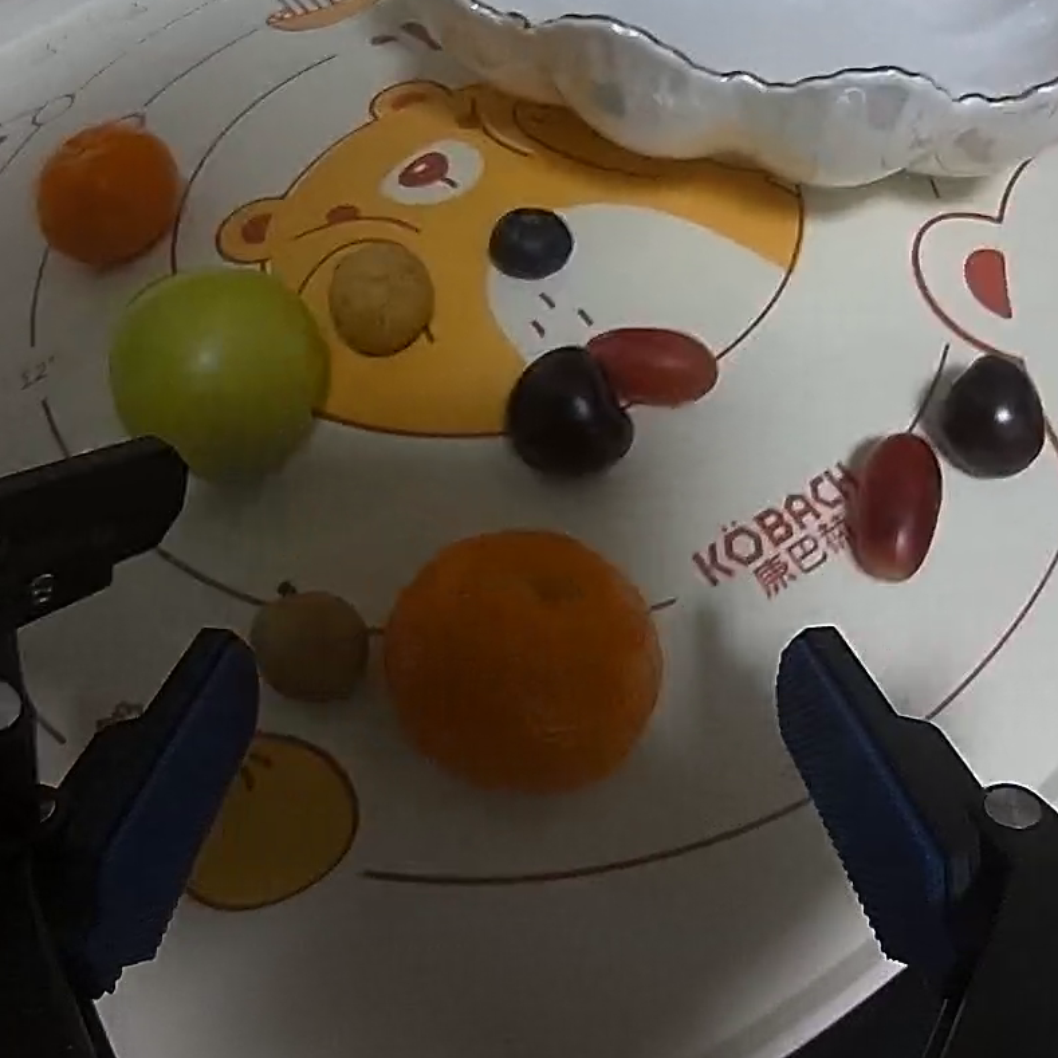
the dimpled orange at (519, 651) width estimate = 4.6 cm.
farther target (the dimpled orange at (519, 651), the round orange citrus fruit at (110, 184)) = The round orange citrus fruit.
the green apple at (215, 360) depth estimate = 16.1 cm.
